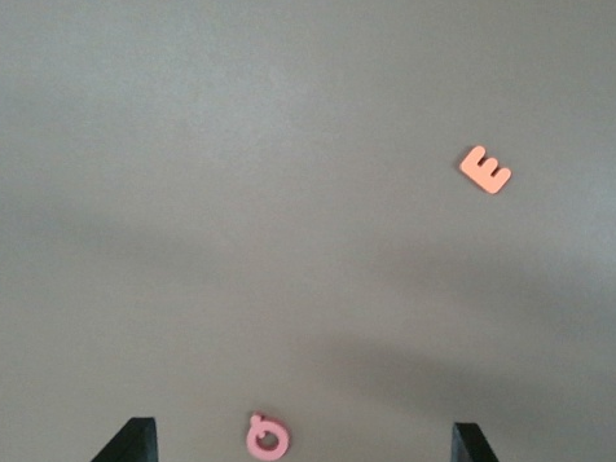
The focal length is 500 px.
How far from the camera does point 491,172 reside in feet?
1.115

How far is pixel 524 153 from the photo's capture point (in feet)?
1.126

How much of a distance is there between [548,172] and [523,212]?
32 mm

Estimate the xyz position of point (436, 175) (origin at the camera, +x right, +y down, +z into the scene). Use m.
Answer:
(0.091, -0.039, 0.352)

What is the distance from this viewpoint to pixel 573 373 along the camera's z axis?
0.354 m

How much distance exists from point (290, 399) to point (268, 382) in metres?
0.021

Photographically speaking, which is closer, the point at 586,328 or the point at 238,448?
the point at 586,328

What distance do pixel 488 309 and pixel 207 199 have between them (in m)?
0.220

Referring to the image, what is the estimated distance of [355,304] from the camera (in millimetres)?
368

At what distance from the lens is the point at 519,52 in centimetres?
33.7

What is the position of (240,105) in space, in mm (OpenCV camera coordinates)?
(-48, -89, 363)

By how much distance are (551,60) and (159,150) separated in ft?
0.922

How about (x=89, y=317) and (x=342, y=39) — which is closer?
(x=342, y=39)

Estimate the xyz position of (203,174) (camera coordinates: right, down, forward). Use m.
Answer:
(-0.075, -0.041, 0.371)

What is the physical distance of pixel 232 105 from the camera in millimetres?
363

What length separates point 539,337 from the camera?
35.5cm

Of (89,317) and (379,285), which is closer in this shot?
(379,285)

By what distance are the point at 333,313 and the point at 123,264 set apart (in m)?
0.162

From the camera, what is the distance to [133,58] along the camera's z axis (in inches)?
14.49

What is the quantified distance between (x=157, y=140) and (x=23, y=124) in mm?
101

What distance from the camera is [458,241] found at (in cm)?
35.4
